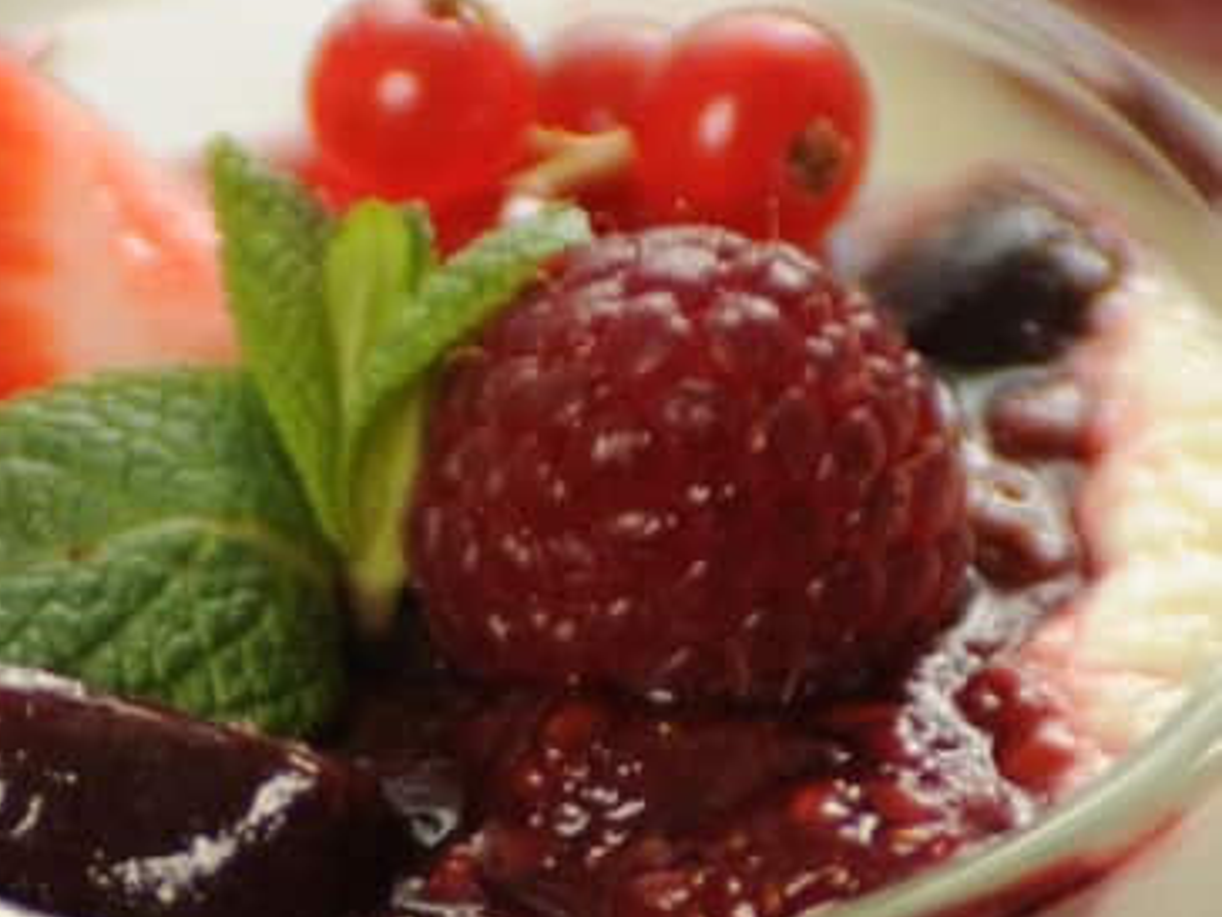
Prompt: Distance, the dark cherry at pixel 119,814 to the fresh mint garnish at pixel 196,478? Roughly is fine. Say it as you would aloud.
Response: Twenty millimetres

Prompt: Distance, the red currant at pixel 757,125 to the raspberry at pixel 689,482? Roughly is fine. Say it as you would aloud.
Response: Thirty-two millimetres

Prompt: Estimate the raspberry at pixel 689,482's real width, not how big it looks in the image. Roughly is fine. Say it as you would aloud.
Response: Eighteen millimetres

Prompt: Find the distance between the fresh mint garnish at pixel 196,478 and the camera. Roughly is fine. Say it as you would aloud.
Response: One hundred eighty-three millimetres

